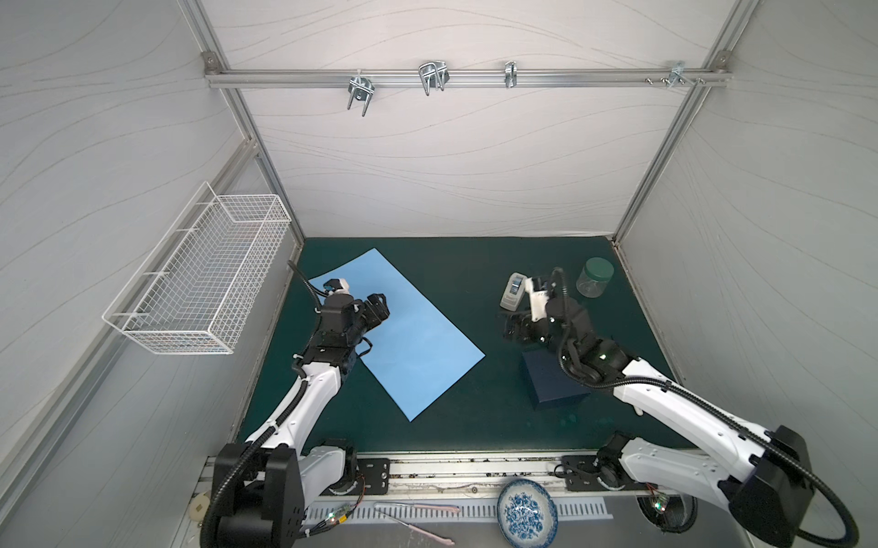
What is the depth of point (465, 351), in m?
0.98
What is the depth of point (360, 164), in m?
1.04
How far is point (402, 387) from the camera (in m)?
0.88
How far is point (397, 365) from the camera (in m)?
0.89
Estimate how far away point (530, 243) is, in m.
1.24
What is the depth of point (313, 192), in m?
1.12
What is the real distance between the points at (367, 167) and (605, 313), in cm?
87.9
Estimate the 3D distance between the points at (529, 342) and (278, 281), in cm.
89.6
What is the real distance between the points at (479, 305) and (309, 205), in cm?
67.4
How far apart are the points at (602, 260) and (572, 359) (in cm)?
56.3
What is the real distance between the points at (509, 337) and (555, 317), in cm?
16.0
